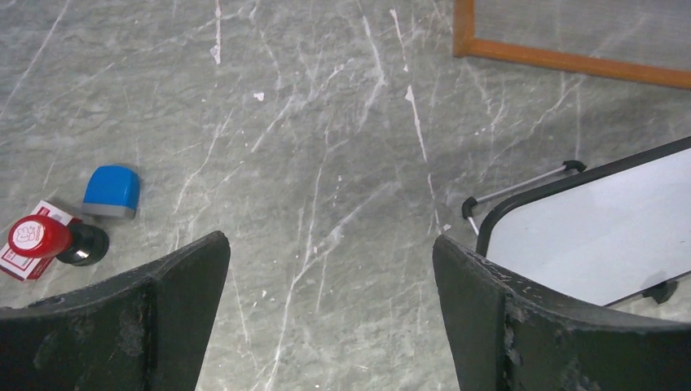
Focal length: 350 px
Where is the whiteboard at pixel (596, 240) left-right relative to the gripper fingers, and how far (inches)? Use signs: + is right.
7.3

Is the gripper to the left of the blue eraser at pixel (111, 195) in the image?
Nope.

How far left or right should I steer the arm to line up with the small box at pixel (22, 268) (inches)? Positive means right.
-11.8

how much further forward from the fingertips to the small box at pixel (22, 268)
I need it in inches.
2.9

